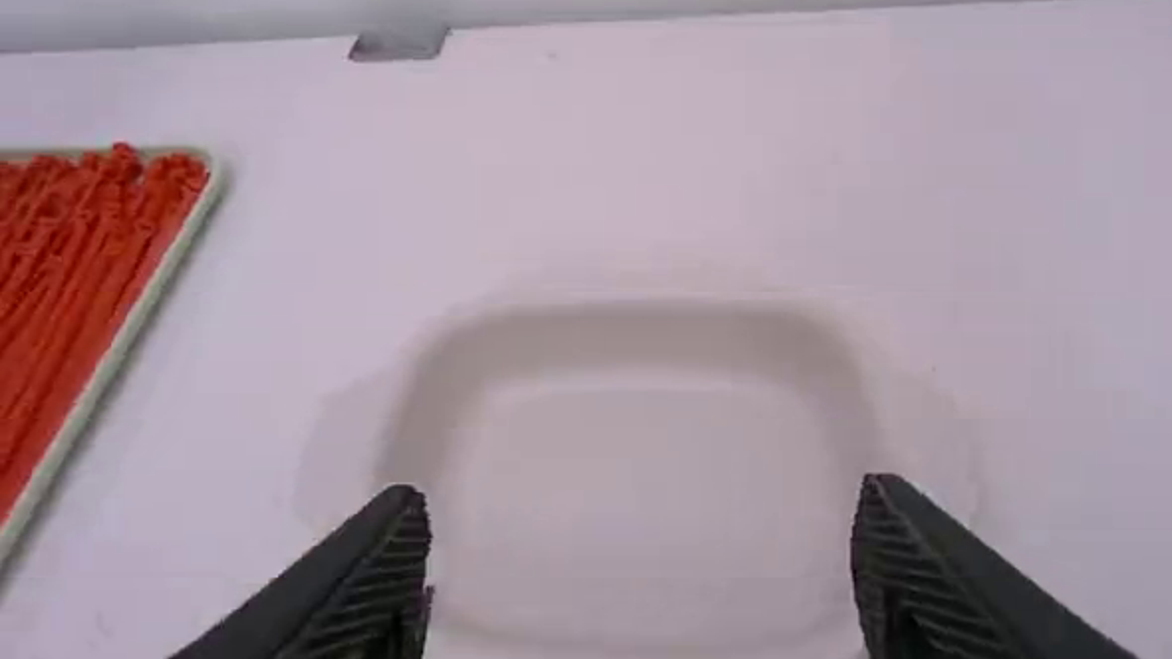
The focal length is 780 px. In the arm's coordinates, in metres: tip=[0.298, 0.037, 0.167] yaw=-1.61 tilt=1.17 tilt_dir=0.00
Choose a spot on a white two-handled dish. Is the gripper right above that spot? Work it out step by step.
White two-handled dish: at (632, 477)
Where the gripper would land: below the image
Gap right in the image ≈ -0.026 m
Gap up in the image ≈ 0.095 m
Image right, in the arm's axes = (cos(yaw), sin(yaw)) = (cos(-1.61), sin(-1.61)) = (-0.039, -0.999)
Image up, in the arm's axes = (-sin(yaw), cos(yaw)) = (0.999, -0.039)
Move = gap right * image right + gap up * image up = -0.026 * (-0.039, -0.999) + 0.095 * (0.999, -0.039) = (0.096, 0.022) m
Goal = tip + move = (0.298, 0.037) + (0.096, 0.022) = (0.394, 0.059) m
Length of the move = sqrt(0.096^2 + 0.022^2) = 0.098 m
Lined up (within 0.02 m)? 0.098 >= 0.02, so no
